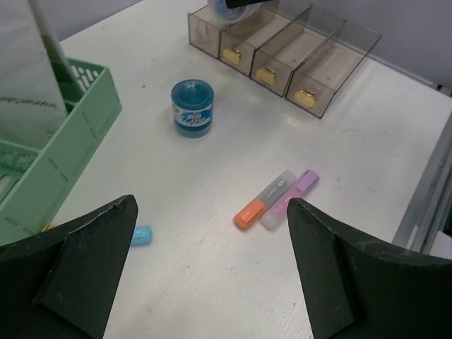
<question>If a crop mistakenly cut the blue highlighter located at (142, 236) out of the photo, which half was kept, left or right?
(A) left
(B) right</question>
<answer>B</answer>
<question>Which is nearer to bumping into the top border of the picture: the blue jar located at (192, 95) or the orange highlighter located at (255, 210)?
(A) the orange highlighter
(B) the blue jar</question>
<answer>B</answer>
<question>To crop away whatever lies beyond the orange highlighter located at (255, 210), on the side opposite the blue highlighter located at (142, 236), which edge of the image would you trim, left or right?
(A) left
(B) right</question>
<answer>B</answer>
